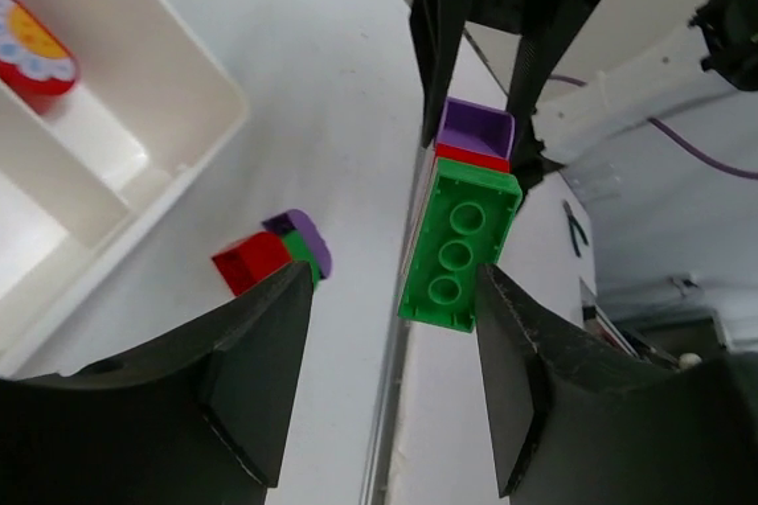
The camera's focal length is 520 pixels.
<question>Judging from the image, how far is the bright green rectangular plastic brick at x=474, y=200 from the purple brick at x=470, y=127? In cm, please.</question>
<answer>5.5cm</answer>
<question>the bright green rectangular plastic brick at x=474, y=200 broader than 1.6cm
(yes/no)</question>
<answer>Yes</answer>
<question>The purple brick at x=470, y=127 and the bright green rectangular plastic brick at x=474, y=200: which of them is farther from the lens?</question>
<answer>The purple brick</answer>
